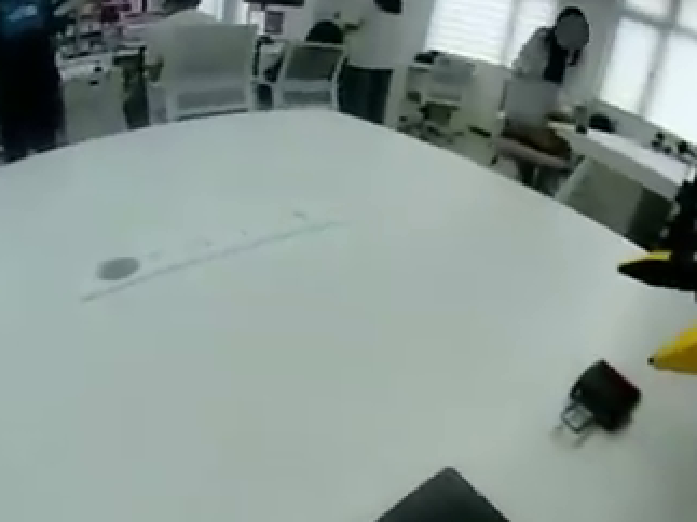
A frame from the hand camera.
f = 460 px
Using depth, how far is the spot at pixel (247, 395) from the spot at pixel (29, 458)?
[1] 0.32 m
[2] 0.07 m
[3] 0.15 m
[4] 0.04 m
3
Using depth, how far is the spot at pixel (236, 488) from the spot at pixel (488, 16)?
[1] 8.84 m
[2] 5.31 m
2
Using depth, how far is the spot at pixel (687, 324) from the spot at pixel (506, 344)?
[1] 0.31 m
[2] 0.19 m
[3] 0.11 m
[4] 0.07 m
1
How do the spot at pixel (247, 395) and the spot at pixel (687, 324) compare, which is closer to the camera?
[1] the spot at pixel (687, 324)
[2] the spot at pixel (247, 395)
2
